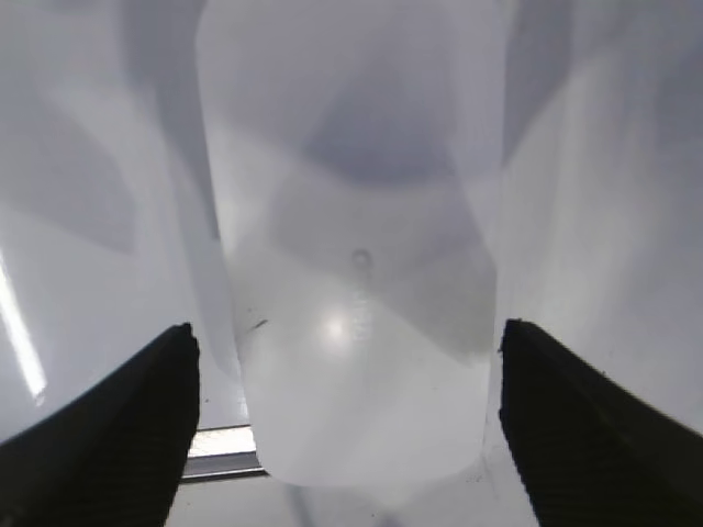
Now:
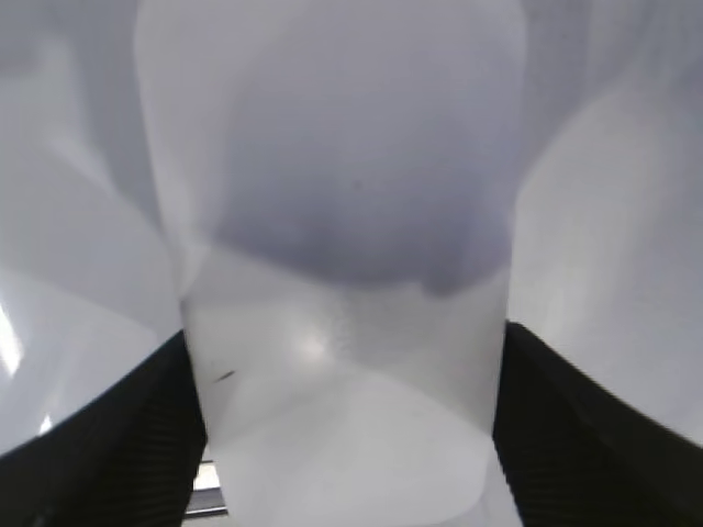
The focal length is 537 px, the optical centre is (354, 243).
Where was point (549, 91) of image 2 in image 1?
[541, 90]
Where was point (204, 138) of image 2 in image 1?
[257, 116]
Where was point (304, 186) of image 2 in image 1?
[335, 154]
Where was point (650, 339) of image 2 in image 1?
[645, 318]
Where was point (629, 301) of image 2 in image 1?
[623, 281]
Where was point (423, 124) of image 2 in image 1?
[429, 103]
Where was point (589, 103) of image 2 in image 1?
[576, 100]
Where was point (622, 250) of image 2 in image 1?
[613, 233]
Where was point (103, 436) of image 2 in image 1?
on the gripper
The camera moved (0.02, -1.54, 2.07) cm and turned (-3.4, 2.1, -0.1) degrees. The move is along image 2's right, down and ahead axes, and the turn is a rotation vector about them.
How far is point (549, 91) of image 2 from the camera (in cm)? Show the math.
Same point in image 1: (541, 90)
Lens distortion: small
Without the rotation = (541, 90) rotated by (3.4, -2.1, 0.1) degrees = (523, 57)
Parallax in y = 57 - 91 = -34 px
Pixels from centre = 57 - 243 = -186 px
Depth = (focal length * move down - pixels from centre * move ahead) / parallax = (537 * (-1.54) - (-186) * 2.07) / (-34) = (-826.98 - (-385.02)) / (-34) = -441.96 / (-34) = 13.0 cm
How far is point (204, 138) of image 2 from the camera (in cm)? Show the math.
Same point in image 1: (257, 116)
Lens distortion: small
Without the rotation = (257, 116) rotated by (3.4, -2.1, 0.1) degrees = (235, 81)
Parallax in y = 81 - 138 = -57 px
Pixels from centre = 81 - 243 = -162 px
Depth = (focal length * move down - pixels from centre * move ahead) / parallax = (537 * (-1.54) - (-162) * 2.07) / (-57) = (-826.98 - (-335.34)) / (-57) = -491.64 / (-57) = 8.6 cm
